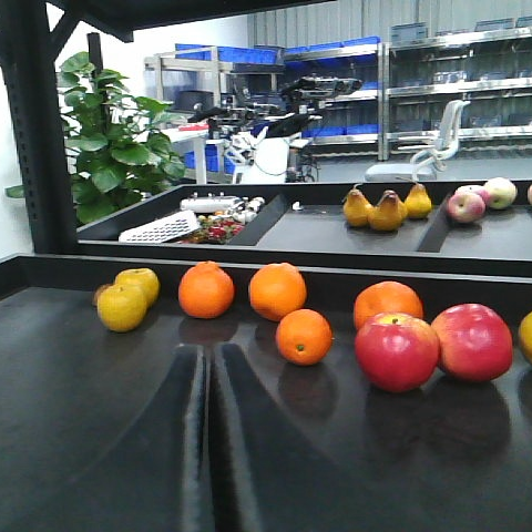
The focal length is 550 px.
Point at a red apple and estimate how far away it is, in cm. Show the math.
Location: (397, 348)
Edge pixels: (397, 313), (397, 391)
Size in the image = 391 - 313 = 78 px
Actual size ~ 9.3 cm
Distance = focal length * actual size / size in the image = 550 * 9.3 / 78 = 65.6 cm
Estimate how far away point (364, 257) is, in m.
0.982
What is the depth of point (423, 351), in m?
0.630
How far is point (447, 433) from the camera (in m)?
0.578
